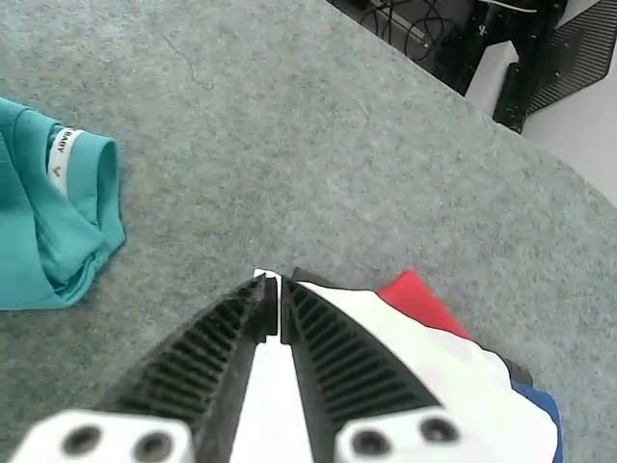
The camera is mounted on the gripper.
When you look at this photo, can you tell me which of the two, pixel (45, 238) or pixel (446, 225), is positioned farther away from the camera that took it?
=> pixel (446, 225)
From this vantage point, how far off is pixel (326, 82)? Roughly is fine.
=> 32 cm
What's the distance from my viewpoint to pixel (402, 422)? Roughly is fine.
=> 8 cm
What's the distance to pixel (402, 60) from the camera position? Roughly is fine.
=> 34 cm
